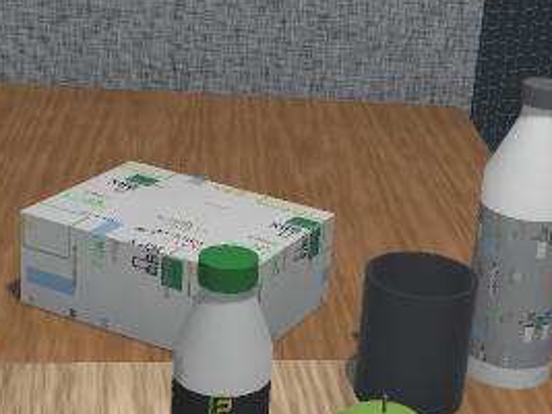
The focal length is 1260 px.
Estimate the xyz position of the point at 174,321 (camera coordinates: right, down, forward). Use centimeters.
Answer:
(-6.8, 7.7, 85.3)

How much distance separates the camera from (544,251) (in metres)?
0.808

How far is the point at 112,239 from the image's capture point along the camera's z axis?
2.813ft

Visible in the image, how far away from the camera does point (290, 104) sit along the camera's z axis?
142.4 centimetres

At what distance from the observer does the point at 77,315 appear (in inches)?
35.18

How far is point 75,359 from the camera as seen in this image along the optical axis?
846 millimetres

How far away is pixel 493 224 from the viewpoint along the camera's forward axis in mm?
814

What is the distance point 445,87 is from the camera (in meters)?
1.456

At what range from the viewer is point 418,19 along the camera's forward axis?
4.671 ft

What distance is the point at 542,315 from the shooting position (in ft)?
2.715
